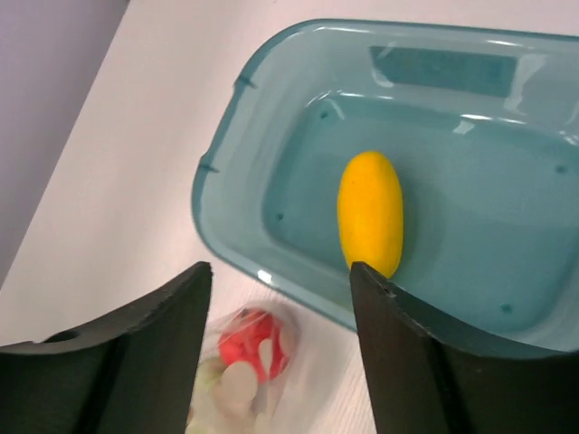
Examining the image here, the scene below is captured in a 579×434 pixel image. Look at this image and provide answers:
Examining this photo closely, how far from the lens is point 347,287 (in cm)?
33.2

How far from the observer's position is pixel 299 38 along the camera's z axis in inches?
13.90

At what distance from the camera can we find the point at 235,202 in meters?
0.385

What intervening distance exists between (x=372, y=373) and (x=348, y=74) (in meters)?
0.331

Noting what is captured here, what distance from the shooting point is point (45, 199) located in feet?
1.984

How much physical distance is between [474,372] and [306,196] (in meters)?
0.346

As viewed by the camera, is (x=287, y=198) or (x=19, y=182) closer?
(x=287, y=198)

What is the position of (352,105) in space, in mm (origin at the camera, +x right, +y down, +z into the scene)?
(70, -128, 394)

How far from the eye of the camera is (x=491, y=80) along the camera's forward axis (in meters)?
0.295

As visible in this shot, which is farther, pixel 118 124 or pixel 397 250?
pixel 118 124

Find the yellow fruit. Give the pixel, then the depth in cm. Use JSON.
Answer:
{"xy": [370, 212], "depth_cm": 30.3}

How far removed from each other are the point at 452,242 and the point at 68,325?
0.523 m

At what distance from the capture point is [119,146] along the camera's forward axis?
553 millimetres

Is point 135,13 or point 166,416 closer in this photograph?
point 166,416

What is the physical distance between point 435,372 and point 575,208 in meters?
0.306

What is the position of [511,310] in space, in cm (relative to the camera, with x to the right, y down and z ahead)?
(18.5, 7.5, 29.2)

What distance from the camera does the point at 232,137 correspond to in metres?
0.372

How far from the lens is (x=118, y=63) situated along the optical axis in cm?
60.4
